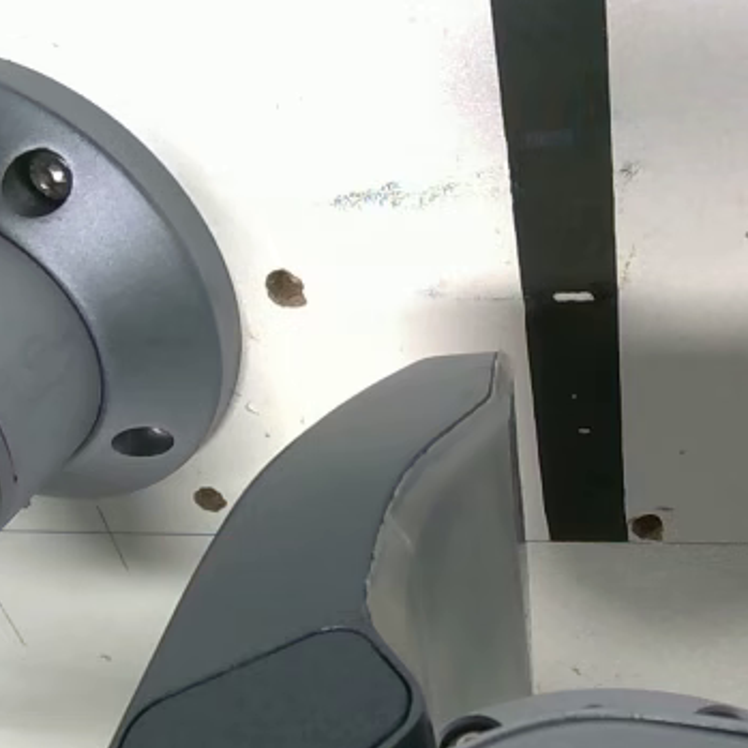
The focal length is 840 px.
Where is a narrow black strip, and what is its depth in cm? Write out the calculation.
Location: (562, 245)
Edges: (515, 235), (613, 228)
Span in pixels = sqrt((613 - 515)^2 + (235 - 228)^2) = 98 px
Actual span ≈ 2.0 cm
Depth = focal length * actual span / span in pixels = 840 * 2.0 / 98 = 17.1 cm
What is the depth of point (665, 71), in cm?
14.9
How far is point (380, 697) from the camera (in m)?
0.068
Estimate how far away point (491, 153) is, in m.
0.161
